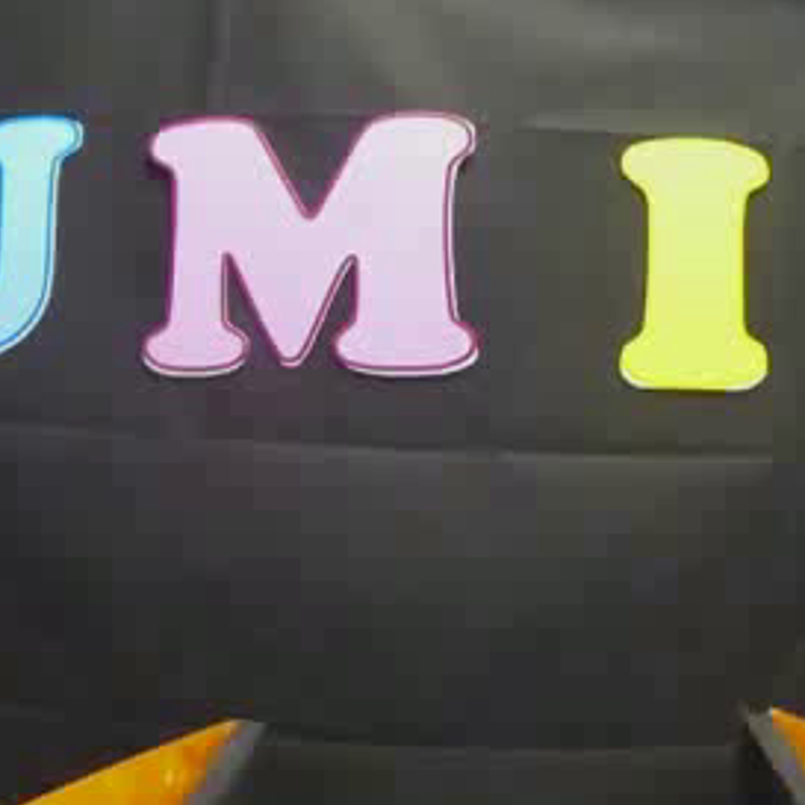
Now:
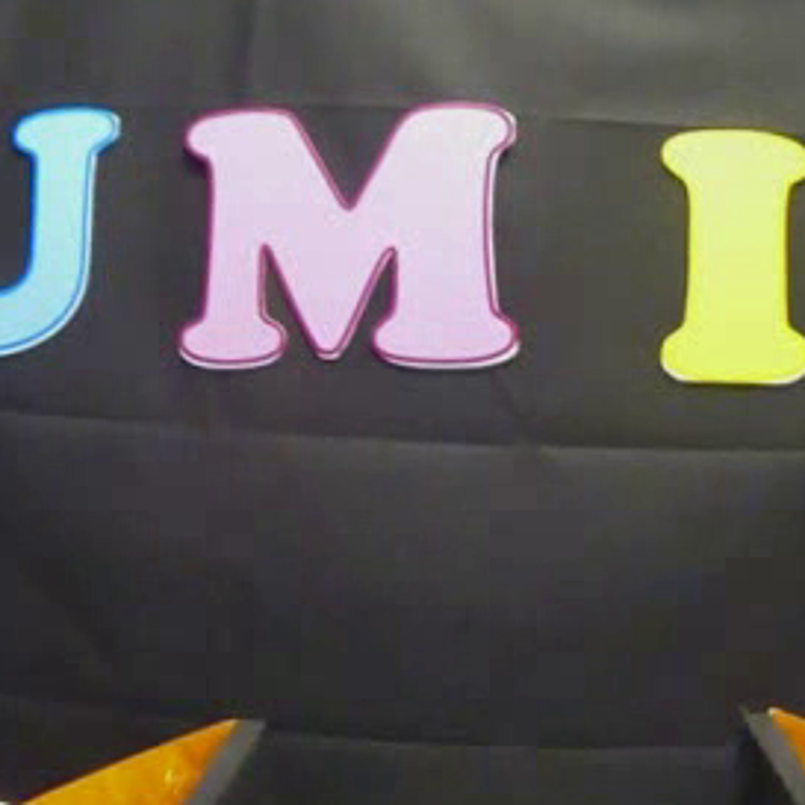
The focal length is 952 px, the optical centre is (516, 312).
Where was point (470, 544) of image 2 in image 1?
[433, 548]
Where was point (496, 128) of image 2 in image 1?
[457, 137]
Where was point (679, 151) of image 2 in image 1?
[638, 160]
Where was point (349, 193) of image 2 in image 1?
[311, 201]
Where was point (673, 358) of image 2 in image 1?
[632, 365]
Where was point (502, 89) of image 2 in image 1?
[463, 98]
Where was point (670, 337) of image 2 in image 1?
[629, 344]
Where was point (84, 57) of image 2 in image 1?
[48, 65]
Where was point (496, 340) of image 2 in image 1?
[457, 348]
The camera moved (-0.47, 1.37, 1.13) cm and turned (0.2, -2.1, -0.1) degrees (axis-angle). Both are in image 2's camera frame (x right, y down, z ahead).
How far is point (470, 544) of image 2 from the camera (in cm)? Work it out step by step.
Match in image 1: (433, 548)
Lens distortion: too large to triangulate
Estimated depth ≈ 100.0 cm
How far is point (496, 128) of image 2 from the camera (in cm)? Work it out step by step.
Match in image 1: (457, 137)
Lens distortion: too large to triangulate
Estimated depth ≈ 102.8 cm
